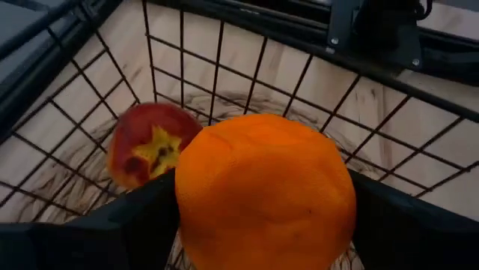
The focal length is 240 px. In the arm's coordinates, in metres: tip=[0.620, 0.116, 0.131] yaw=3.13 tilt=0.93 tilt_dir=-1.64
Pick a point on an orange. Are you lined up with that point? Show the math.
Orange: at (266, 198)
Where the gripper would land, going straight down: (263, 179)
Gap right in the picture ≈ -0.003 m
Gap up in the picture ≈ -0.016 m
Picture right, in the arm's axes = (cos(yaw), sin(yaw)) = (cos(3.13), sin(3.13)) = (-1.000, 0.012)
Picture up, in the arm's axes = (-sin(yaw), cos(yaw)) = (-0.012, -1.000)
Move = gap right × picture right + gap up × picture up = -0.003 × (-1.000, 0.012) + (-0.016) × (-0.012, -1.000) = (0.003, 0.016) m
Goal = tip + move = (0.620, 0.116) + (0.003, 0.016) = (0.623, 0.132) m
Length of the move = √(0.003² + 0.016²) = 0.016 m
Lined up (within 0.02 m)? 0.016 < 0.02, so yes
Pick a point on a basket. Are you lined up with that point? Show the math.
Basket: at (401, 127)
Where the gripper would land, going straight down: (263, 179)
Gap right in the picture ≈ 0.187 m
Gap up in the picture ≈ 0.120 m
Picture right, in the arm's axes = (cos(yaw), sin(yaw)) = (cos(3.13), sin(3.13)) = (-1.000, 0.012)
Picture up, in the arm's axes = (-sin(yaw), cos(yaw)) = (-0.012, -1.000)
Move = gap right × picture right + gap up × picture up = 0.187 × (-1.000, 0.012) + 0.120 × (-0.012, -1.000) = (-0.188, -0.118) m
Goal = tip + move = (0.620, 0.116) + (-0.188, -0.118) = (0.432, -0.002) m
Length of the move = √((-0.188)² + (-0.118)²) = 0.222 m
Lined up (within 0.02 m)? 0.222 ≥ 0.02, so no
